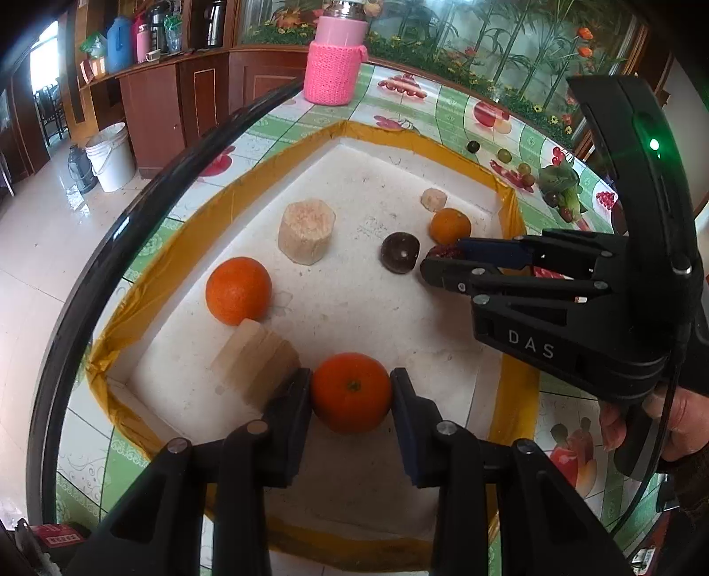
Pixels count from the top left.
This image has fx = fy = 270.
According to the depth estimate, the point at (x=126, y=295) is 4 in from the camera.
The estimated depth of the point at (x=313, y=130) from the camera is 11 in.
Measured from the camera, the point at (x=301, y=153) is 8 in away.
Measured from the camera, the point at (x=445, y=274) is 6 in away.
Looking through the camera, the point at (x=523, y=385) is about 4 in away.
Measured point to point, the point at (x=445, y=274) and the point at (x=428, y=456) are 4 in apart.
